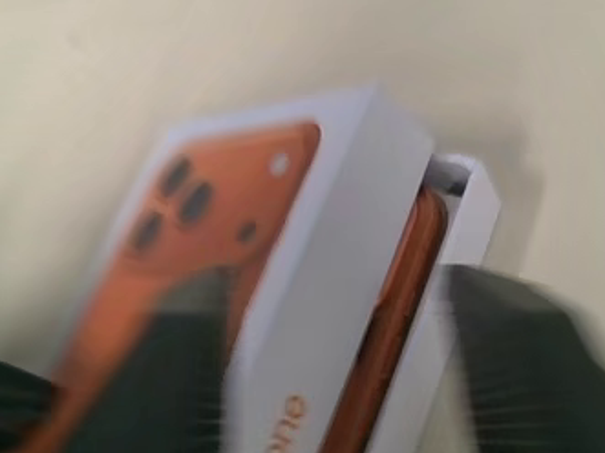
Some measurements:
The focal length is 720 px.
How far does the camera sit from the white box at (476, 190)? 7.5in
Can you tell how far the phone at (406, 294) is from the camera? 6.9in
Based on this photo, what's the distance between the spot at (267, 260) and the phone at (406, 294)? 1.4in
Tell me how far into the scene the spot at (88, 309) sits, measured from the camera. 7.7in
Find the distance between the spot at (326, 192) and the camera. 6.6in
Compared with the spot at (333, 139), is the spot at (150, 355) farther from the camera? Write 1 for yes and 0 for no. 0
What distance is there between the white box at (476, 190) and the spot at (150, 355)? 5.2in
